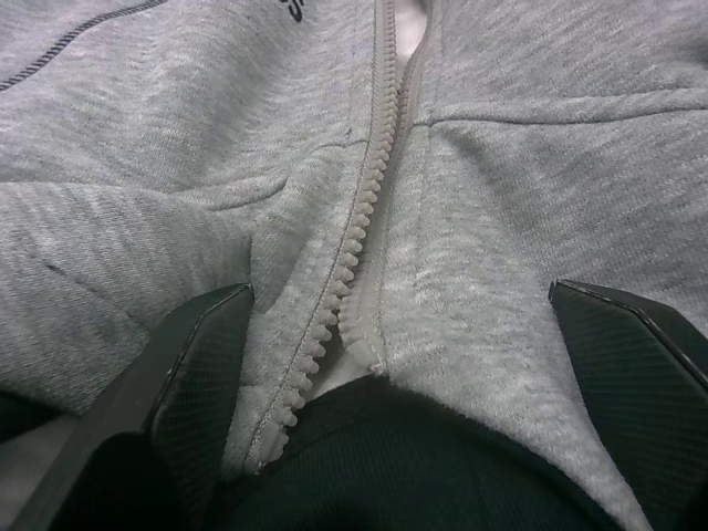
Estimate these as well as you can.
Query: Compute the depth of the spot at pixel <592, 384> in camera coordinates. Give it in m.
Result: 0.083 meters.
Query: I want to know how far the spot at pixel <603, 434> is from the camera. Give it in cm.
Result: 7.9 centimeters.
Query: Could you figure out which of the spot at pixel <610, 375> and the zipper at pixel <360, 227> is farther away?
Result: The zipper at pixel <360, 227>.
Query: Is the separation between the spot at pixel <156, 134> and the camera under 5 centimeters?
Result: Nope.
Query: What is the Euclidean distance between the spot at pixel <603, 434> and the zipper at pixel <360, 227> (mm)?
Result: 64 millimeters.
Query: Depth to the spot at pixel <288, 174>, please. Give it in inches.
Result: 4.3 inches.
